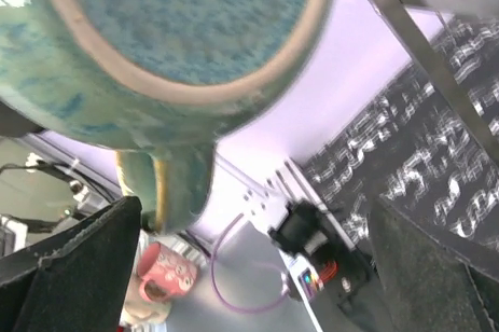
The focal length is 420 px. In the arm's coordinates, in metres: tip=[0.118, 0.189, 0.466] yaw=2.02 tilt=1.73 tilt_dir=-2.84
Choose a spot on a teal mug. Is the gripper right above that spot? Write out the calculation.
Teal mug: pixel (140, 15)
Spot straight below the gripper: below the picture
Gap right in the picture: about 0.034 m
Gap up in the picture: about -0.022 m, after correcting for the viewing angle (in raw pixels, the point is above the landing spot)
Picture right, in the arm's axes = (cos(yaw), sin(yaw)) = (cos(2.02), sin(2.02)) = (-0.434, 0.901)
Picture up, in the arm's axes = (-sin(yaw), cos(yaw)) = (-0.901, -0.434)
Move = gap right * picture right + gap up * picture up = 0.034 * (-0.434, 0.901) + (-0.022) * (-0.901, -0.434) = (0.005, 0.040) m
Target = tip + move = (0.118, 0.189) + (0.005, 0.040) = (0.123, 0.229) m
Length of the move = sqrt(0.005^2 + 0.040^2) = 0.040 m
Lined up (within 0.02 m)? 0.040 >= 0.02, so no
